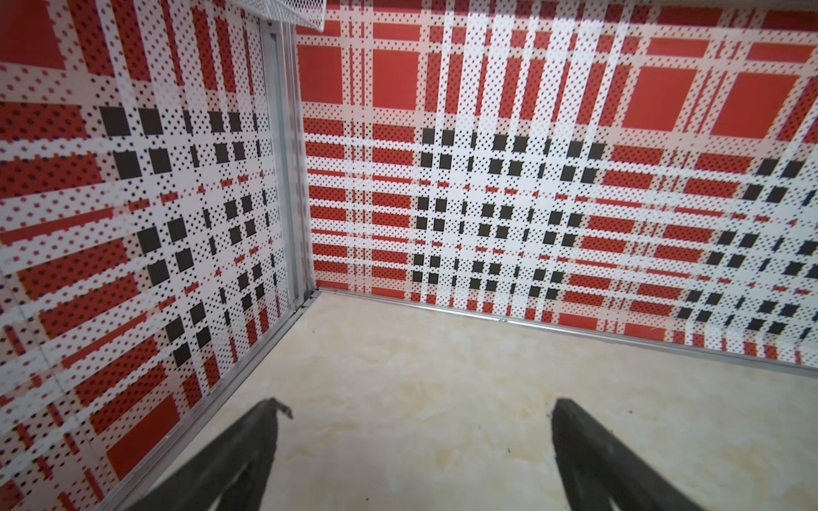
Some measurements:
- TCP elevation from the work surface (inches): 8
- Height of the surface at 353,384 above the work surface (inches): 0
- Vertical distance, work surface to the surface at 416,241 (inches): 4
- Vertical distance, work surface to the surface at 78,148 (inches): 10
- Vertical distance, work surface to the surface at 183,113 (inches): 11
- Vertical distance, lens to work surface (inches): 11
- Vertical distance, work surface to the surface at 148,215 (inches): 8
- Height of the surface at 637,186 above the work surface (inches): 9
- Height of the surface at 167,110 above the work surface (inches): 11
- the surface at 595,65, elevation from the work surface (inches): 14
